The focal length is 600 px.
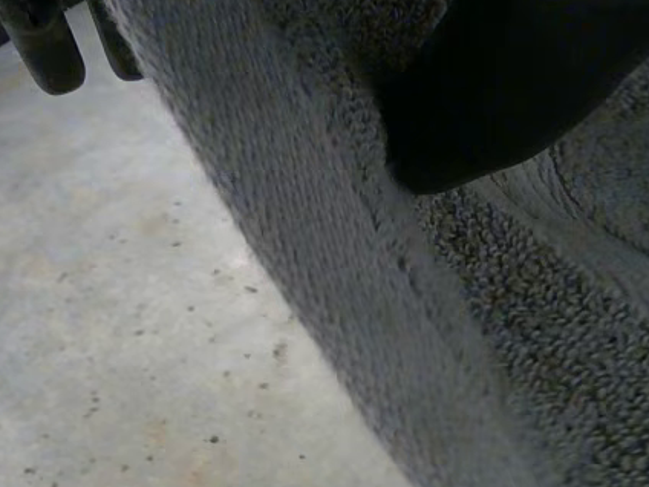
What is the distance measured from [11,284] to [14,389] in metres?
0.17

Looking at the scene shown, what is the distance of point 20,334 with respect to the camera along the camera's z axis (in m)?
0.70

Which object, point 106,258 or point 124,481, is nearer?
point 124,481

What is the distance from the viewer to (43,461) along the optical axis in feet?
1.91

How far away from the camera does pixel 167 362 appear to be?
2.052ft

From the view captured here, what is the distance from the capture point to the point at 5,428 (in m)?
0.62

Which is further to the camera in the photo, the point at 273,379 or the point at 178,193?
the point at 178,193

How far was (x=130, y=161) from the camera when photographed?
87.2 centimetres

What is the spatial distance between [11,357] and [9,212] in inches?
10.69

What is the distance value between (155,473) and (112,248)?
1.042 ft

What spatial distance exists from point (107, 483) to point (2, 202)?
517 mm

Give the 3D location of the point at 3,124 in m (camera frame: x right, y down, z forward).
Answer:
(-0.556, -0.206, 1.028)

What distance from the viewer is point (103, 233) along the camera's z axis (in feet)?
2.57

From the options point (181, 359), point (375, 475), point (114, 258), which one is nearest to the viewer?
point (375, 475)

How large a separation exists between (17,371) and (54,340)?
5.0cm

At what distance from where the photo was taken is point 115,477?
1.818 ft

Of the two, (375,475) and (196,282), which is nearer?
(375,475)

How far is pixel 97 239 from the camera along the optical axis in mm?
780

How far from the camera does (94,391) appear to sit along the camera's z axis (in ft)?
2.05

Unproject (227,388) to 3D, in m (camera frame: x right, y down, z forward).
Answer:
(-0.096, 0.143, 0.589)

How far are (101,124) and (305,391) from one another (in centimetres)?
61.2

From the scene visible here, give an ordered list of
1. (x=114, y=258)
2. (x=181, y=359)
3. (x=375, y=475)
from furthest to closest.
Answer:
1. (x=114, y=258)
2. (x=181, y=359)
3. (x=375, y=475)

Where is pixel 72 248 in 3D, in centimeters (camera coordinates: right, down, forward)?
(-32.9, 0.7, 77.7)
